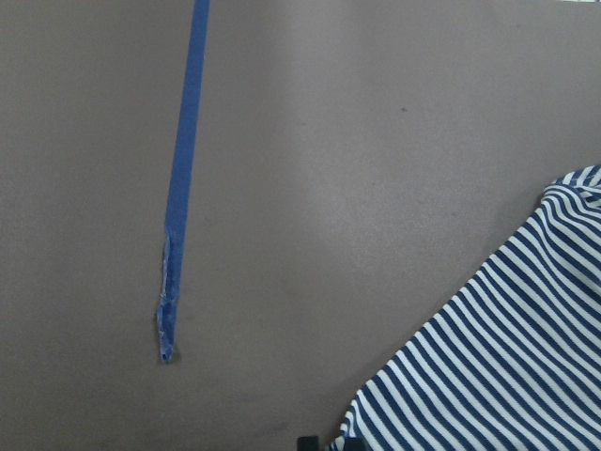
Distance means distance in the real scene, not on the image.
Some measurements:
- how far is it the spot at pixel (x=574, y=211) to the spot at pixel (x=320, y=411)
No need to be exact. Tell me briefly.
- 6 in
- Give the depth of the spot at pixel (x=48, y=180) relative to the camera. No need to be exact. Answer in a sentence.
- Its depth is about 8 in.
- What's the depth to the spot at pixel (x=192, y=184)? No need to be exact. Tell me briefly.
- Somewhere near 9 in.
- Taking 20 in as the threshold, is the spot at pixel (x=423, y=144) beyond it from the camera? True or false?
- false
- The spot at pixel (x=320, y=411) is how far from the camera? No need to be exact. Tell me briefly.
- Close to 7 in.
